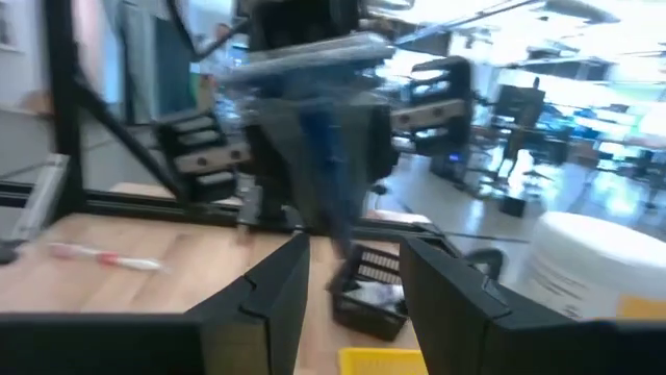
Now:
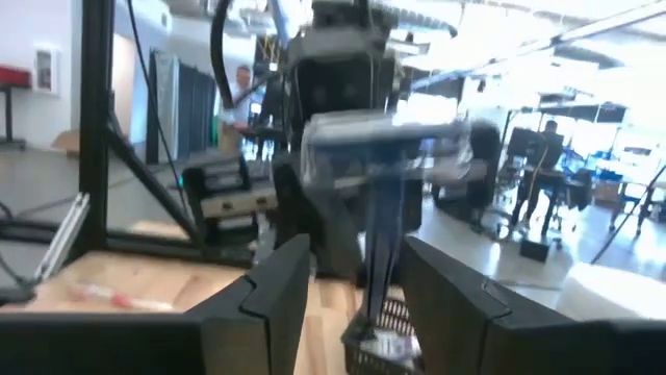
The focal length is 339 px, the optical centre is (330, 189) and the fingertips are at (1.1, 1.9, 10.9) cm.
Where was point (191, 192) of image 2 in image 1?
[165, 148]
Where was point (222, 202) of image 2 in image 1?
[197, 157]
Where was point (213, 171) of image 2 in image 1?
[187, 127]
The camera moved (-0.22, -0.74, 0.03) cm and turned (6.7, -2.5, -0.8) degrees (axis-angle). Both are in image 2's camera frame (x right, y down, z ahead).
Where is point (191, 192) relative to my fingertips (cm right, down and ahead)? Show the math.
Same point in image 1: (165, 148)
Lens distortion: small
Without the rotation = (165, 148) rotated by (-6.7, 2.5, 0.8) degrees = (184, 186)
Shift in x = 184 − 191 = -7 px, too small to triangulate
Estimated depth ≈ 18.8 cm
Right of the camera = (x − centre x) × depth ÷ focal length = (191 − 330) × 18.8 ÷ 339 = -7.7 cm
Down from the camera = (y − centre y) × depth ÷ focal length = (192 − 189) × 18.8 ÷ 339 = 0.2 cm
From the fingertips = (right, down, depth) − fingertips = (-7.7, 0.2, 18.8) − (1.1, 1.9, 10.9) = (-8.8, -1.7, 7.9) cm
If I closed now, would that point be between the fingertips? no
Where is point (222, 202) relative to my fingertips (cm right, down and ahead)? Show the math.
Same point in image 1: (197, 157)
Lens distortion: small
Without the rotation = (197, 157) rotated by (-6.7, 2.5, 0.8) degrees = (215, 195)
Shift in x = 215 − 222 = -7 px, too small to triangulate
Estimated depth ≈ 19.2 cm
Right of the camera = (x − centre x) × depth ÷ focal length = (222 − 330) × 19.2 ÷ 339 = -6.1 cm
Down from the camera = (y − centre y) × depth ÷ focal length = (202 − 189) × 19.2 ÷ 339 = 0.7 cm
From the fingertips = (right, down, depth) − fingertips = (-6.1, 0.7, 19.2) − (1.1, 1.9, 10.9) = (-7.2, -1.2, 8.3) cm
If I closed now, would that point be between the fingertips? no
